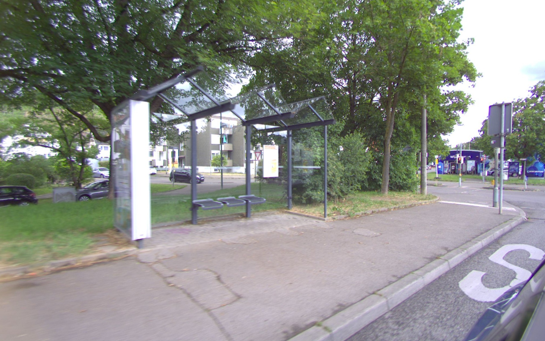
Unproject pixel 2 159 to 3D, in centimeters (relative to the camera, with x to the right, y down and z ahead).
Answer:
(-1932, -75, 2004)

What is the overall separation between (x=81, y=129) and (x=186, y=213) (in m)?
18.2

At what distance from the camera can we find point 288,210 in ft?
26.6

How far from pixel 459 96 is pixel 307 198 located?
1484 cm

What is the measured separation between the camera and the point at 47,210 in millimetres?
7500

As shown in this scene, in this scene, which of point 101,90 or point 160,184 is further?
point 160,184

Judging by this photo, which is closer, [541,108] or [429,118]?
[429,118]

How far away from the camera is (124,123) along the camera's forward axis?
35.4 ft

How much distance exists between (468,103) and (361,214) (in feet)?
49.4

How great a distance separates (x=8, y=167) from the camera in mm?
20519

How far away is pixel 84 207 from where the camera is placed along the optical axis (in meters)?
8.04

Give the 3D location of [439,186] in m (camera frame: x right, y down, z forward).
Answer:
(14.96, 1.36, 25.51)

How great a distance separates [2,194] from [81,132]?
24.4 ft

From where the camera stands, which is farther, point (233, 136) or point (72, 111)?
point (233, 136)

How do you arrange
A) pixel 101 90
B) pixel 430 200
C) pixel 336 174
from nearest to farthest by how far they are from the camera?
pixel 101 90 < pixel 336 174 < pixel 430 200

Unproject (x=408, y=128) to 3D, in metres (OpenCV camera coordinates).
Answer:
(7.51, -2.22, 15.73)

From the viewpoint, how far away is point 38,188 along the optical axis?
25269mm

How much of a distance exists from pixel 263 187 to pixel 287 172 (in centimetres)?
1156

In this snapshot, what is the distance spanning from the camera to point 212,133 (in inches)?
1964

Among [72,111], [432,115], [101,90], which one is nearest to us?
[101,90]

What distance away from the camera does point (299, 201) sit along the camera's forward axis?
9.78m

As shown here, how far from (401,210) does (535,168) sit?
43.7 metres

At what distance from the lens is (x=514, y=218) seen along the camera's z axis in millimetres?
8244
